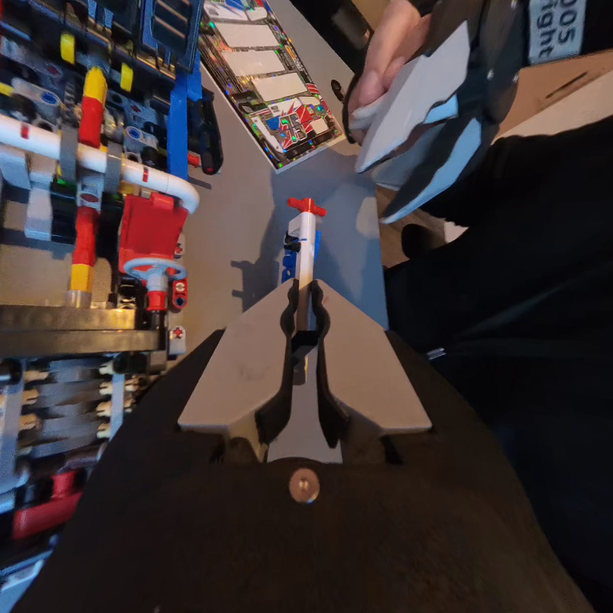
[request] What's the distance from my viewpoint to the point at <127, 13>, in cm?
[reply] 11.1 cm
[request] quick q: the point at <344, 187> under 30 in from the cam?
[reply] yes
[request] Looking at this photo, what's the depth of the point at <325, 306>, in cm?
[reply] 10.9 cm
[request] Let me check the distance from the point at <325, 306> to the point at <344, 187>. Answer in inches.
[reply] 10.0 in
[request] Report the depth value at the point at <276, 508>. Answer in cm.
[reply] 4.7 cm
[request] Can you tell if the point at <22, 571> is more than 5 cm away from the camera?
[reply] yes
